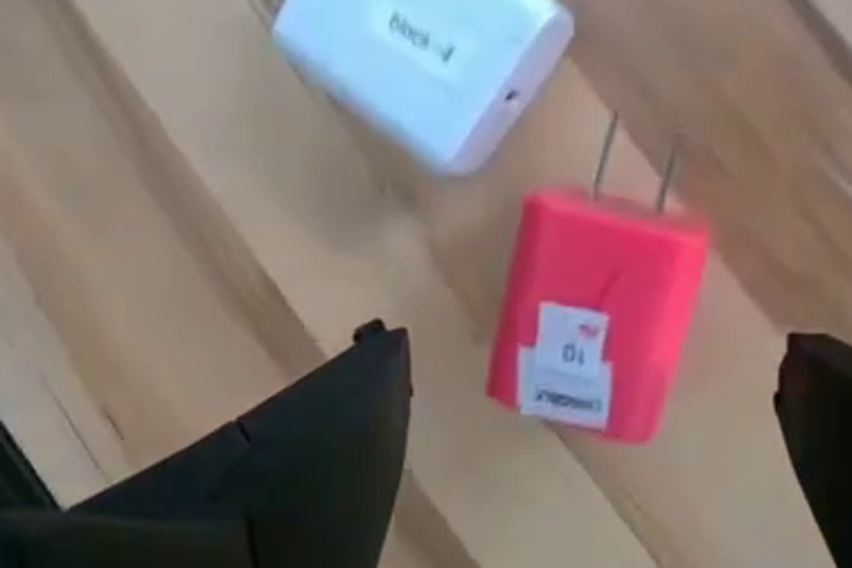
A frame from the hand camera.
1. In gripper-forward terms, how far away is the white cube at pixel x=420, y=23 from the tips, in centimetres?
roughly 3.7 centimetres
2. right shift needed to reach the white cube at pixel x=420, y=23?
no
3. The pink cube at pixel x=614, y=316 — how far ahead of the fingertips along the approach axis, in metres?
roughly 0.015 metres
